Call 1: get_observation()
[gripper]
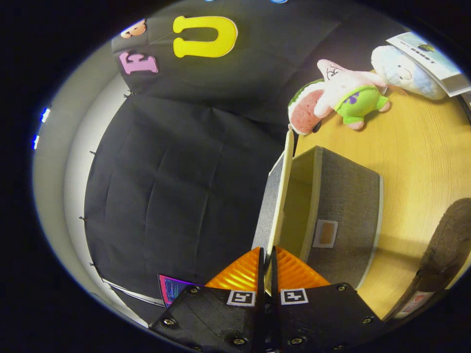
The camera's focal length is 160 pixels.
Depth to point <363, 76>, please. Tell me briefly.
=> 20.9 cm or so.
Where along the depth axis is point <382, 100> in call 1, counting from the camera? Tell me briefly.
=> Depth: 20.5 cm.
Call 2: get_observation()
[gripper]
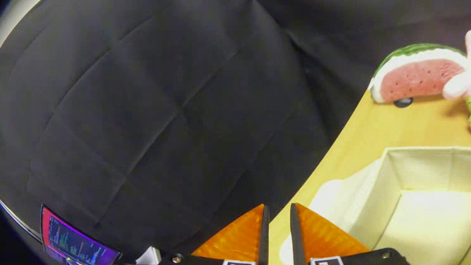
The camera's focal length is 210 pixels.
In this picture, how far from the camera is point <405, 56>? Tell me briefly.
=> About 33.5 cm from the camera.
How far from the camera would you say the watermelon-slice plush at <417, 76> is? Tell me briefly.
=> Around 31.2 cm.
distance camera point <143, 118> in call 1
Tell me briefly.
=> Maybe 97.8 cm.
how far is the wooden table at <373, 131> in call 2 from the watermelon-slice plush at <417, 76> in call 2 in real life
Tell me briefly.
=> Just about 20.6 cm.
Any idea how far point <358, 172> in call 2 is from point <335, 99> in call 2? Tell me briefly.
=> That's roughly 63.1 cm.
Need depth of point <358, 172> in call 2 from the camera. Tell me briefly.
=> 40.0 cm, roughly.
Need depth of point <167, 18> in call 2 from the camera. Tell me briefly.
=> Its depth is about 64.2 cm.
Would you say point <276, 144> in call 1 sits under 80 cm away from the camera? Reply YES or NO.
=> NO
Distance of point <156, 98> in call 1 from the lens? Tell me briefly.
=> Looks like 100.4 cm.
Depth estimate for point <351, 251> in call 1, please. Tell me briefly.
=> It's roughly 16.2 cm from the lens.
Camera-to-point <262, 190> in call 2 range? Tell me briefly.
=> Approximately 90.4 cm.
